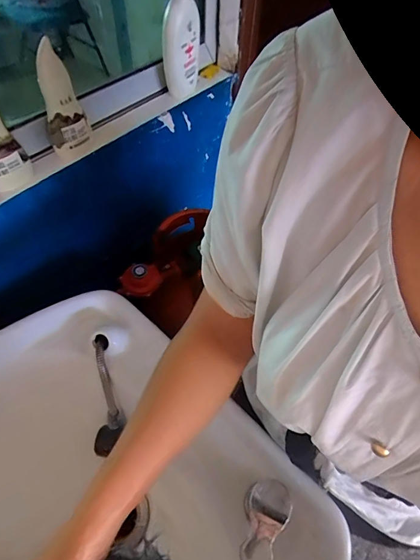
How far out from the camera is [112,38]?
2092mm

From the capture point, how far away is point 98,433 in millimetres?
652

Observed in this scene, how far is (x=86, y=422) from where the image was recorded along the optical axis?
2.101 ft

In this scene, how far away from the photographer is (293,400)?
270mm

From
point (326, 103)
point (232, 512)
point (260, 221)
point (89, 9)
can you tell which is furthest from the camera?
point (89, 9)

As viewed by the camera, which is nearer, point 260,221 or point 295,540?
point 260,221

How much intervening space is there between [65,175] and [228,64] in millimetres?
489

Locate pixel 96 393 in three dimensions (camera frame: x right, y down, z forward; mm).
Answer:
(-198, 197, 648)

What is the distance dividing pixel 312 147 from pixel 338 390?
0.153 meters

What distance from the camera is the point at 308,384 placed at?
0.255 metres

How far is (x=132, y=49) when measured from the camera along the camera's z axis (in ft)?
7.722

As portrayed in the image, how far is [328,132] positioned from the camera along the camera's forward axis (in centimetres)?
19.7

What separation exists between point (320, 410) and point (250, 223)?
13.8 centimetres

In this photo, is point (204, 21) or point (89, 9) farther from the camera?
point (89, 9)

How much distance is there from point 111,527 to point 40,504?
0.352 m

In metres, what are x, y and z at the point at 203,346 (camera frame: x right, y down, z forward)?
(-0.007, 0.067, 0.375)

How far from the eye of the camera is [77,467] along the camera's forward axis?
0.627m

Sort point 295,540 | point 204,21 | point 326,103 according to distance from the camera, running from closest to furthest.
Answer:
point 326,103, point 295,540, point 204,21

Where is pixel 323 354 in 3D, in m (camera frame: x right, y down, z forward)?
(0.075, 0.049, 0.244)

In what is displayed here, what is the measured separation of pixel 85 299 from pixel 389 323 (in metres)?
0.541

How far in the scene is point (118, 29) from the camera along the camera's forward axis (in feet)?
7.051

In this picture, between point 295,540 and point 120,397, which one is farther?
point 120,397

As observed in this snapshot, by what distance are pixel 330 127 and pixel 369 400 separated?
6.79 inches
